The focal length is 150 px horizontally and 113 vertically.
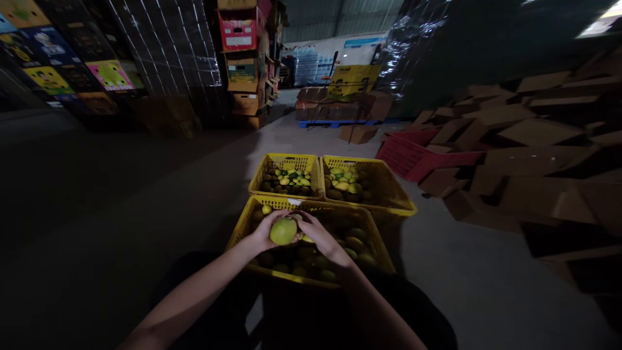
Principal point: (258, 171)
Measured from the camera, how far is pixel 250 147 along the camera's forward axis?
1739mm

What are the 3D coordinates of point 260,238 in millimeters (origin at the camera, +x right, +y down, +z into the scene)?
(5, 187, 322)

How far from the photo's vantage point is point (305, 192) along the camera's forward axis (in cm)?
97.9

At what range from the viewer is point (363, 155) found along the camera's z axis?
1584 mm

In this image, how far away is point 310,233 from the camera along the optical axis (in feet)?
1.037

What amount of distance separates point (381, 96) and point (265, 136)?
4.906ft

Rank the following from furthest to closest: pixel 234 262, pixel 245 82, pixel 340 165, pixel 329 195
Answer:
pixel 245 82
pixel 340 165
pixel 329 195
pixel 234 262

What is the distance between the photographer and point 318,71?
22.979 ft

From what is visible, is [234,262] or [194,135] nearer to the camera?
[234,262]

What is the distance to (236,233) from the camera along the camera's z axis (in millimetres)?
567

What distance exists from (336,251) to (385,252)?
36.4cm

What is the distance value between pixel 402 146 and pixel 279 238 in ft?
4.813

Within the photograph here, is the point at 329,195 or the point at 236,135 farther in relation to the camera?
the point at 236,135

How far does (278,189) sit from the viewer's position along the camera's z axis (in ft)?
3.356

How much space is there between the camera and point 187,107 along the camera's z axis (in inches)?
79.35

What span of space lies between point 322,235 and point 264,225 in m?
0.118

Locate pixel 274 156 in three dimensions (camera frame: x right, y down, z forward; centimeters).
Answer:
(12.4, -14.8, 111.4)

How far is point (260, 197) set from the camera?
70.7 centimetres

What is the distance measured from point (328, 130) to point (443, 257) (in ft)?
5.992

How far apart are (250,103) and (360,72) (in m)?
1.454

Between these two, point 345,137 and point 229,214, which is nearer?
point 229,214

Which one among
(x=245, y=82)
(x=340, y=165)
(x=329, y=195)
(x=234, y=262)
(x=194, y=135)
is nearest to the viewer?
(x=234, y=262)

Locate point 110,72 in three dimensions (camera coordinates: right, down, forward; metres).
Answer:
(-1.687, -1.504, 1.772)
